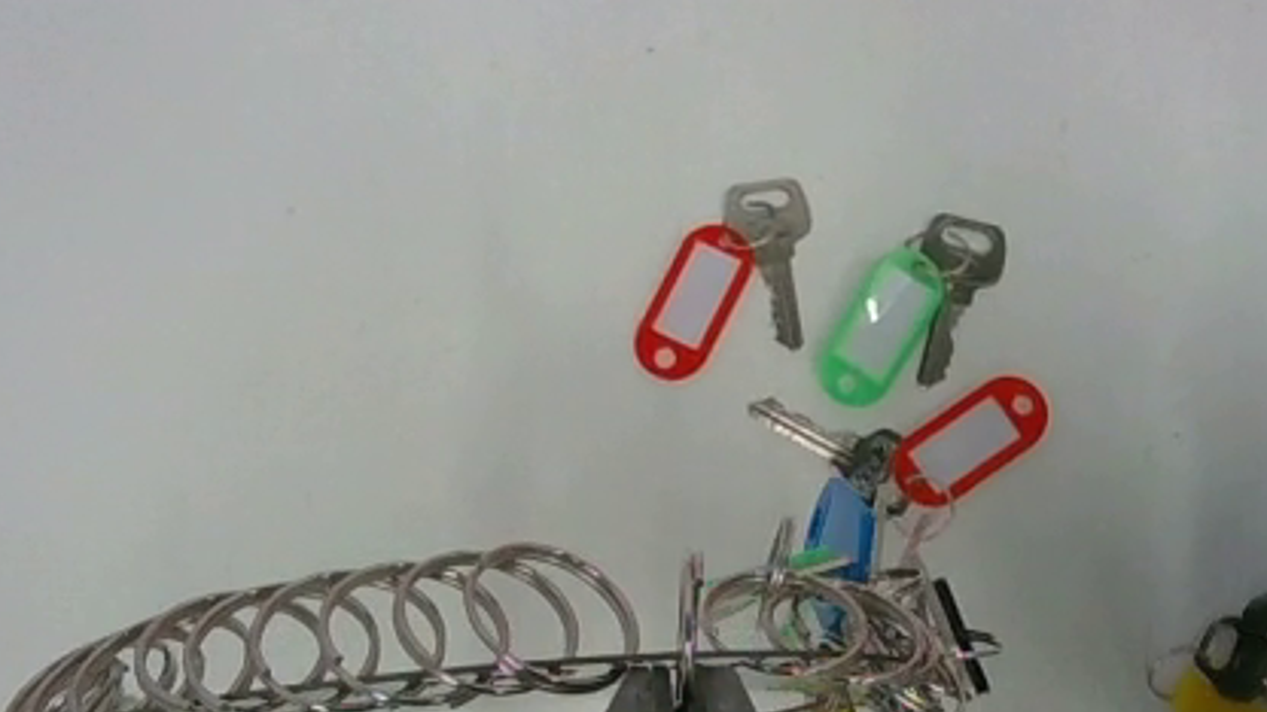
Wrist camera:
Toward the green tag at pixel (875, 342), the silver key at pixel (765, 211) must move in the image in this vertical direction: down.
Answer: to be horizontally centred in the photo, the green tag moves left.
